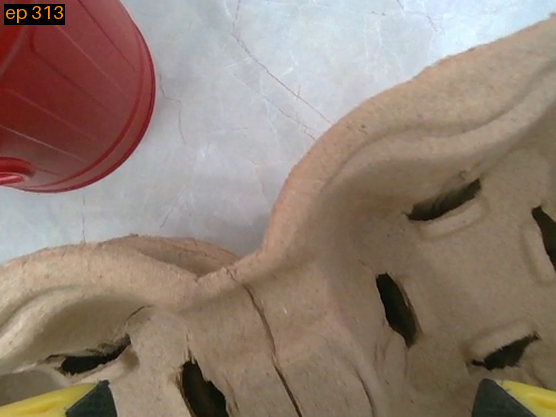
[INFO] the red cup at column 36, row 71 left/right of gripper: left
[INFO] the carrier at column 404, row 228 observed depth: 11.4 centimetres
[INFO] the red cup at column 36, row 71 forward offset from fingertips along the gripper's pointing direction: 4.4 centimetres
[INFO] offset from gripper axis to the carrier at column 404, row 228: right: 2.9 centimetres, then up: 2.5 centimetres
